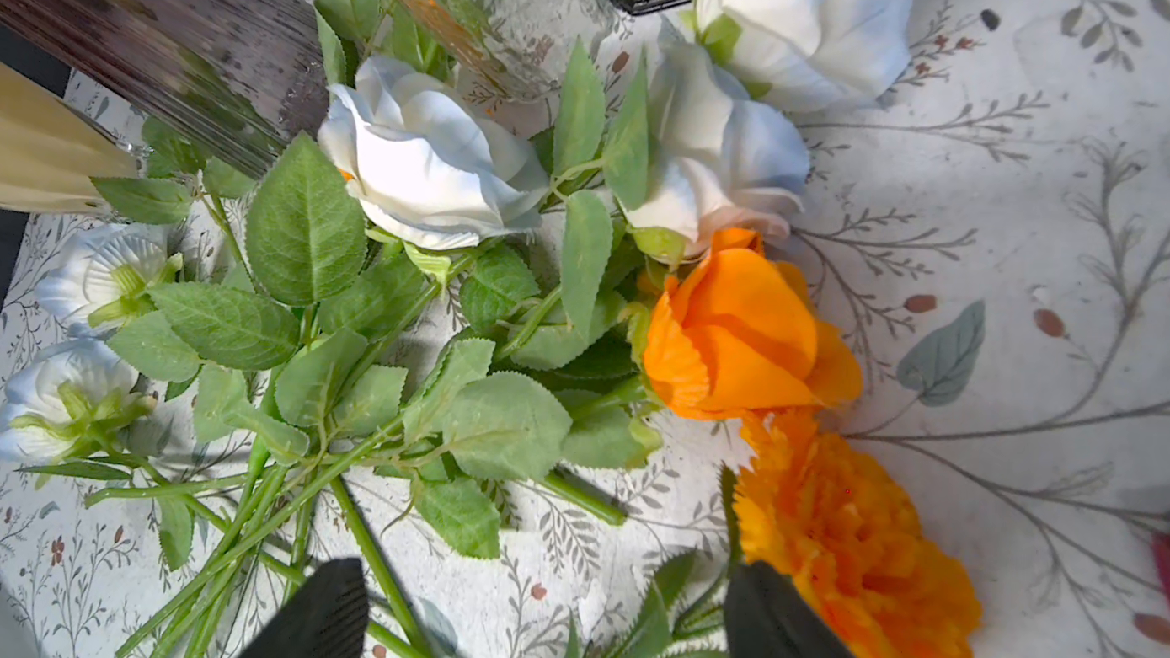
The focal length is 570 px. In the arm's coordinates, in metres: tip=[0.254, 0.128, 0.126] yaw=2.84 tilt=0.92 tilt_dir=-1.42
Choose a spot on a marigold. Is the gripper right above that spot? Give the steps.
Marigold: at (824, 510)
Going straight down, the gripper lands at: (730, 534)
Error right in the picture ≈ 0.036 m
Error up in the picture ≈ 0.009 m
Picture right, in the arm's axes = (cos(yaw), sin(yaw)) = (cos(2.84), sin(2.84)) = (-0.955, 0.297)
Picture up, in the arm's axes = (-sin(yaw), cos(yaw)) = (-0.297, -0.955)
Move = error right × picture right + error up × picture up = 0.036 × (-0.955, 0.297) + 0.009 × (-0.297, -0.955) = (-0.037, 0.002) m
Goal = tip + move = (0.254, 0.128) + (-0.037, 0.002) = (0.217, 0.130) m
Length of the move = √((-0.037)² + 0.002²) = 0.037 m
Lined up (within 0.02 m)? 0.037 ≥ 0.02, so no
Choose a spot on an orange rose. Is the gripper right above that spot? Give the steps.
Orange rose: at (739, 352)
Going straight down, the gripper lands at: (730, 534)
Error right in the picture ≈ 0.020 m
Error up in the picture ≈ 0.046 m
Picture right, in the arm's axes = (cos(yaw), sin(yaw)) = (cos(2.84), sin(2.84)) = (-0.955, 0.297)
Picture up, in the arm's axes = (-sin(yaw), cos(yaw)) = (-0.297, -0.955)
Move = error right × picture right + error up × picture up = 0.020 × (-0.955, 0.297) + 0.046 × (-0.297, -0.955) = (-0.033, -0.038) m
Goal = tip + move = (0.254, 0.128) + (-0.033, -0.038) = (0.221, 0.090) m
Length of the move = √((-0.033)² + (-0.038)²) = 0.050 m
Lined up (within 0.02 m)? 0.050 ≥ 0.02, so no
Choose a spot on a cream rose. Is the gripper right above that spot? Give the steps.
Cream rose: at (448, 180)
Going straight down, the gripper lands at: (730, 534)
Error right in the picture ≈ -0.060 m
Error up in the picture ≈ 0.101 m
Picture right, in the arm's axes = (cos(yaw), sin(yaw)) = (cos(2.84), sin(2.84)) = (-0.955, 0.297)
Picture up, in the arm's axes = (-sin(yaw), cos(yaw)) = (-0.297, -0.955)
Move = error right × picture right + error up × picture up = -0.060 × (-0.955, 0.297) + 0.101 × (-0.297, -0.955) = (0.027, -0.114) m
Goal = tip + move = (0.254, 0.128) + (0.027, -0.114) = (0.281, 0.014) m
Length of the move = √(0.027² + (-0.114)²) = 0.117 m
Lined up (within 0.02 m)? 0.117 ≥ 0.02, so no
